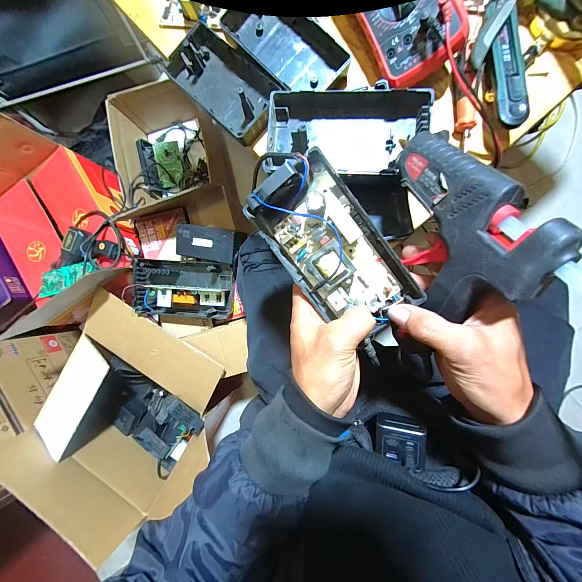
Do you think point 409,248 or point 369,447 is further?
point 369,447

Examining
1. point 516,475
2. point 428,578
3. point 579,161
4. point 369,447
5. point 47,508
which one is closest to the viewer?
point 428,578

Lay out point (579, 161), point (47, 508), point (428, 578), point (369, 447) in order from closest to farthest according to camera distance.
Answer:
1. point (428, 578)
2. point (369, 447)
3. point (47, 508)
4. point (579, 161)

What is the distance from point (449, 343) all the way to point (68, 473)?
89.8 centimetres

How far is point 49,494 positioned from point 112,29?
1.086 metres

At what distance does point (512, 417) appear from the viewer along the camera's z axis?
22.0 centimetres

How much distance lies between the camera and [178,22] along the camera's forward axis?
394 millimetres

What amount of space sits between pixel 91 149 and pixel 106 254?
588mm

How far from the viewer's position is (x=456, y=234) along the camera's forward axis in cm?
22.6

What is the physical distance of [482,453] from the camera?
0.258 meters

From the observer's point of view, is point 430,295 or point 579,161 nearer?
point 430,295

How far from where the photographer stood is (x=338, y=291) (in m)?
0.276

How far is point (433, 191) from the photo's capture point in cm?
24.3

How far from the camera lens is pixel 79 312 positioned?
76.9 cm

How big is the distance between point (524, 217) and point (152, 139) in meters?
1.178

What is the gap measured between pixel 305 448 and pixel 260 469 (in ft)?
0.144

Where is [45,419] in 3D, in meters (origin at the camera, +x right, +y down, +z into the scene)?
(-0.617, 0.323, 0.721)

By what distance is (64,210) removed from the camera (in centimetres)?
75.9

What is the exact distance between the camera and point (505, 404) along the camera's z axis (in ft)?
0.711

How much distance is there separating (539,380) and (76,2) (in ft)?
3.909

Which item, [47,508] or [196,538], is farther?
[47,508]

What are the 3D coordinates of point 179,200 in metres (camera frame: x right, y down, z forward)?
(-0.272, -0.221, 0.699)

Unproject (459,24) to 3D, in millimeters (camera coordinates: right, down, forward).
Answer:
(167, -264, 284)
